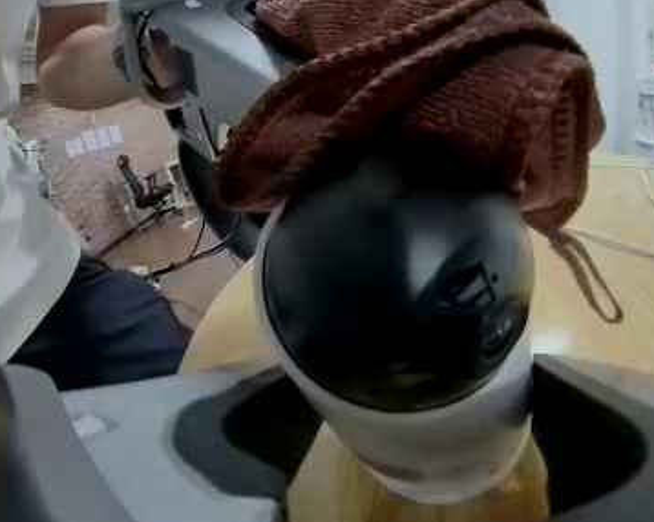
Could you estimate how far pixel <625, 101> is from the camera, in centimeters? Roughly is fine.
About 83 centimeters
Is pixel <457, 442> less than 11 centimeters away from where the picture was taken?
Yep
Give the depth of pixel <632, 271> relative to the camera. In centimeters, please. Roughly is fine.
About 11 centimeters
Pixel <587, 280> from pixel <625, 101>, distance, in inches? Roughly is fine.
About 77 inches
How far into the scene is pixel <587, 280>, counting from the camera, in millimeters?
About 116 millimeters
